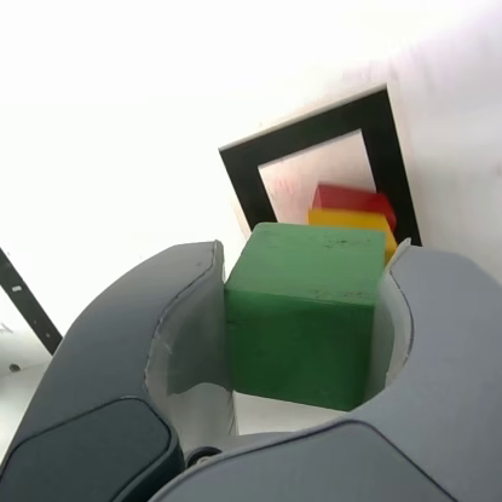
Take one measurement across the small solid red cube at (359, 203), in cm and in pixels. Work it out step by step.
True size ≈ 4.6 cm
Edges: (315, 191), (393, 213)
Apparent size = √((393 - 315)² + (213 - 191)²) = 81 px
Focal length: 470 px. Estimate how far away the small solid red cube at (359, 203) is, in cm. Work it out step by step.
Depth = focal length · true size / apparent size = 470 · 4.6 / 81 = 26.7 cm
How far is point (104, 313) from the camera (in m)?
0.093
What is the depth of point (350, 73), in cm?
24.9
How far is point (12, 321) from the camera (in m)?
0.364
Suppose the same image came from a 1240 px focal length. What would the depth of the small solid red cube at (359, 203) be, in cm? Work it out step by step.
Depth = focal length · true size / apparent size = 1240 · 4.6 / 81 = 70.4 cm
